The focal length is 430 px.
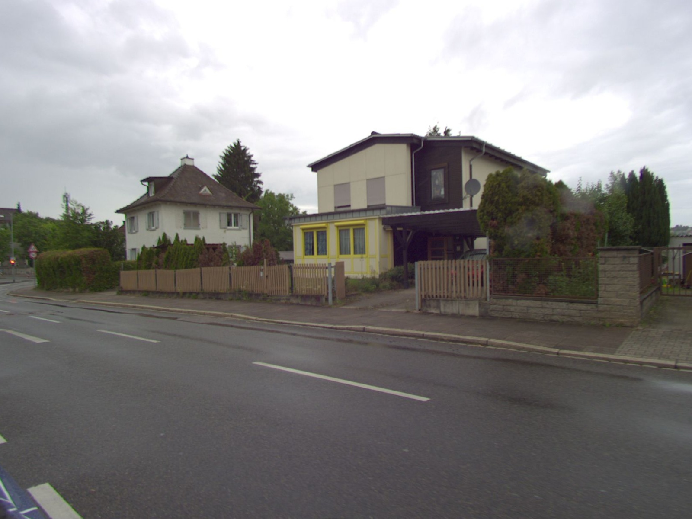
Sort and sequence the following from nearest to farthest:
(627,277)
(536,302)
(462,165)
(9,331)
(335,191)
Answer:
(627,277) < (536,302) < (9,331) < (462,165) < (335,191)

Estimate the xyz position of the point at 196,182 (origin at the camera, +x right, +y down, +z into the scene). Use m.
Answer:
(-12.62, -6.29, 35.98)

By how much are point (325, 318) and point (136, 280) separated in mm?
14711

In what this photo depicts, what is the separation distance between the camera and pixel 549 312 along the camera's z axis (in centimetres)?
897

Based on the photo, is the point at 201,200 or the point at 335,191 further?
the point at 201,200

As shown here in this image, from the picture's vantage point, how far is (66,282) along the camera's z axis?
28070 millimetres

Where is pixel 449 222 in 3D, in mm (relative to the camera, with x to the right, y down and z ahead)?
(3662, -1281, 15484)

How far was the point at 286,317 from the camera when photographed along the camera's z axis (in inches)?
466

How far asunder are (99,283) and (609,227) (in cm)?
2640

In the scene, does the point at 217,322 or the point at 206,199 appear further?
the point at 206,199

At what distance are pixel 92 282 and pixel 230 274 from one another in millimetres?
13905

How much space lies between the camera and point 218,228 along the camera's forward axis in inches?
1381

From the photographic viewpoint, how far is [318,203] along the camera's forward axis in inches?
1036

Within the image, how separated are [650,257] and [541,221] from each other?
16476 mm

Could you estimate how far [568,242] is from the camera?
10.1 meters

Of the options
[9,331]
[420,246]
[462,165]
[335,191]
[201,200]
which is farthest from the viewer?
[201,200]

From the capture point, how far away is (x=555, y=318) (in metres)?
8.85

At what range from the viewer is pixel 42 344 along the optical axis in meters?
8.55

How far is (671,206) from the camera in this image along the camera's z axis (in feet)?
71.2

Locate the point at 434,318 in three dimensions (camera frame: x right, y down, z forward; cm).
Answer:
(203, 134, 1001)

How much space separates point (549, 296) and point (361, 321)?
4123 millimetres

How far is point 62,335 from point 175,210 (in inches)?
955
